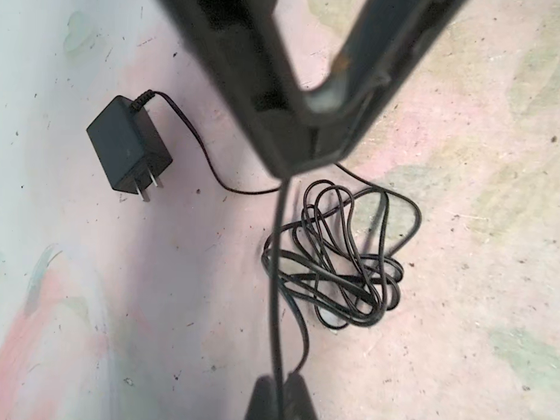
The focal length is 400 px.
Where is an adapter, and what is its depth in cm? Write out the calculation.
Position in the image: (125, 138)
Edge pixels: (106, 106), (148, 186)
Span in pixels = sqrt((148 - 106)^2 + (186 - 106)^2) = 90 px
Physical span ≈ 5.6 cm
Distance = focal length * physical span / span in pixels = 400 * 5.6 / 90 = 24.9 cm
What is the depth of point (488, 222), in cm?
18.4
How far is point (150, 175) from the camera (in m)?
0.266
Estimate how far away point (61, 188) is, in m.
0.312
